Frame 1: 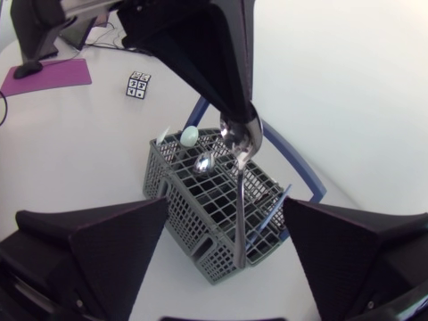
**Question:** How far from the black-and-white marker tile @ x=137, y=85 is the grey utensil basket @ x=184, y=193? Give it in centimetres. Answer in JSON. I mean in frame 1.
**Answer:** {"result_cm": 44.3}

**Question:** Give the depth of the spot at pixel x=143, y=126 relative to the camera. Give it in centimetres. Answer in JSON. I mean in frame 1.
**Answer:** {"result_cm": 49.0}

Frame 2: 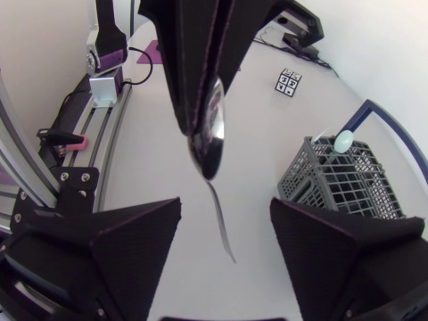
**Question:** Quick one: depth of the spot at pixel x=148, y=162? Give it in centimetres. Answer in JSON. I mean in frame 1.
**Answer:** {"result_cm": 30.6}

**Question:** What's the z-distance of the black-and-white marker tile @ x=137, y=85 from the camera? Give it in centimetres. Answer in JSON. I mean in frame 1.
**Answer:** {"result_cm": 54.4}

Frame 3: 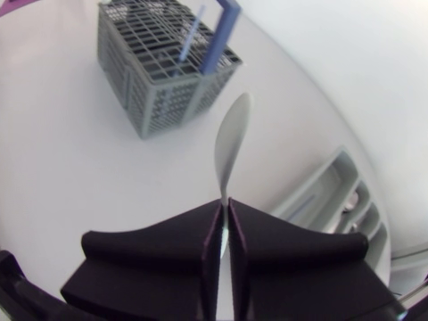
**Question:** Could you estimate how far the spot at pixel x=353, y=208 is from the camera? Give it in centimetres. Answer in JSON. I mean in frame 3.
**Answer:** {"result_cm": 38.0}

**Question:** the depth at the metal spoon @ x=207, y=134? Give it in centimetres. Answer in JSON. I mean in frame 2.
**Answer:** {"result_cm": 7.2}

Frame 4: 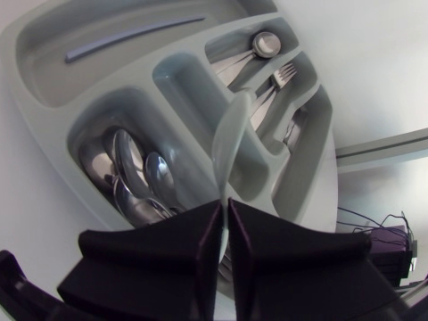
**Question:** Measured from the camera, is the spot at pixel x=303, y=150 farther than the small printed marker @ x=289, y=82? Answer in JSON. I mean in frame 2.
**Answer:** {"result": false}

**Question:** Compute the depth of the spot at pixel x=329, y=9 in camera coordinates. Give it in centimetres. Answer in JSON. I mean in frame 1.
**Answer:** {"result_cm": 48.2}

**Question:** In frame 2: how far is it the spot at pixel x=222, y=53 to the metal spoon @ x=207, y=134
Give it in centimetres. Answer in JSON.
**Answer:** {"result_cm": 3.0}

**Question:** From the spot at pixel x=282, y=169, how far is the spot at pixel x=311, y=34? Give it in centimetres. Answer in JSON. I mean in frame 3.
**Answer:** {"result_cm": 50.3}

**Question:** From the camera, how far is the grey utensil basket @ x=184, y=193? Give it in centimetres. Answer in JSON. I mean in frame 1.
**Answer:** {"result_cm": 24.5}

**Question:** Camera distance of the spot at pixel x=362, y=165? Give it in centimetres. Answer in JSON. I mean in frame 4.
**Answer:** {"result_cm": 41.1}

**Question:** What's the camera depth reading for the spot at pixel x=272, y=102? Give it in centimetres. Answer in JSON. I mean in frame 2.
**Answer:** {"result_cm": 52.6}

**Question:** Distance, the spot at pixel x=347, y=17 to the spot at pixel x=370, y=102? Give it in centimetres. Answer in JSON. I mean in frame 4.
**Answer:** {"result_cm": 29.3}

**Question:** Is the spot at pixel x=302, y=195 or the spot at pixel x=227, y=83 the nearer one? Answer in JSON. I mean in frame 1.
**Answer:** {"result": "spot at pixel x=227, y=83"}

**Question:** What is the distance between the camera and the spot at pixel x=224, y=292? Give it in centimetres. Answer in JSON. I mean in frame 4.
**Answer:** {"result_cm": 14.1}

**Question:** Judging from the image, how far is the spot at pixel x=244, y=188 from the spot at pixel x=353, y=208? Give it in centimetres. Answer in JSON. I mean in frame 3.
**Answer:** {"result_cm": 28.7}

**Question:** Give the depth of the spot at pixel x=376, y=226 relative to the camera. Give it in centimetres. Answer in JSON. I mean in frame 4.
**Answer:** {"result_cm": 78.5}

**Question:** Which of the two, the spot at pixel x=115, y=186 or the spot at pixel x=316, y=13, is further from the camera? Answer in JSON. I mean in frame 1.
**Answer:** {"result": "spot at pixel x=316, y=13"}

